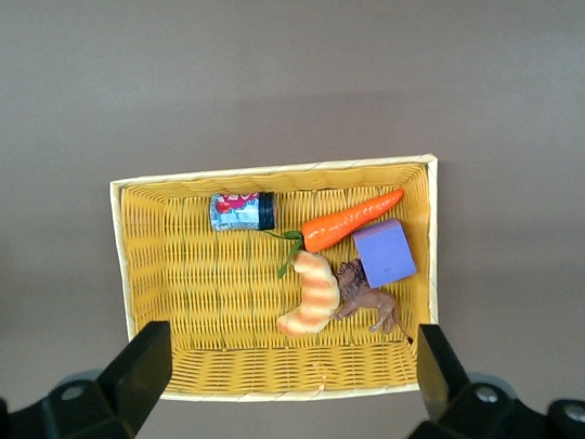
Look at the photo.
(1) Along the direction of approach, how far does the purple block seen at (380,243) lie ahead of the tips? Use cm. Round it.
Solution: 33 cm.
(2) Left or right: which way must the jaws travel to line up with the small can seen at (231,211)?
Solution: Left.
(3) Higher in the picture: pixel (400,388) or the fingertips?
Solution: The fingertips.
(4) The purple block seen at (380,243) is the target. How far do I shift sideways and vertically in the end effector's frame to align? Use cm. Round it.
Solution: Right by 8 cm / down by 5 cm.
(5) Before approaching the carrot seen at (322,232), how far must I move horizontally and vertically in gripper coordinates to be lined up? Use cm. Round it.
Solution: Right by 1 cm / down by 5 cm.
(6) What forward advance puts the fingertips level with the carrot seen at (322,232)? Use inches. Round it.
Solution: 14 in.
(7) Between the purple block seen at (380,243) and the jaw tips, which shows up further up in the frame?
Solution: The purple block seen at (380,243).
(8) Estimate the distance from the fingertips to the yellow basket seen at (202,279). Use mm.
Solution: 443 mm.
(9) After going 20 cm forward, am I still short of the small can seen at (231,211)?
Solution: Yes.
